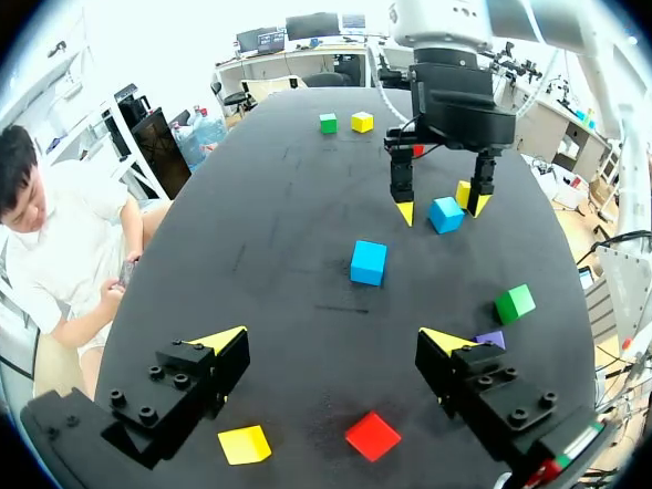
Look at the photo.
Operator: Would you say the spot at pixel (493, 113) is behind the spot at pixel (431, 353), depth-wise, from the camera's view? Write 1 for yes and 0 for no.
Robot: 1
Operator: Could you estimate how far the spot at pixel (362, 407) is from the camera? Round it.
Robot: 16 centimetres
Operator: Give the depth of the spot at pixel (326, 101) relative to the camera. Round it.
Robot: 54 centimetres
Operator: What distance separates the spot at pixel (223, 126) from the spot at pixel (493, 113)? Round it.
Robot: 210 centimetres
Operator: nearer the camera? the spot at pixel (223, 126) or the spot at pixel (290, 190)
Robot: the spot at pixel (290, 190)
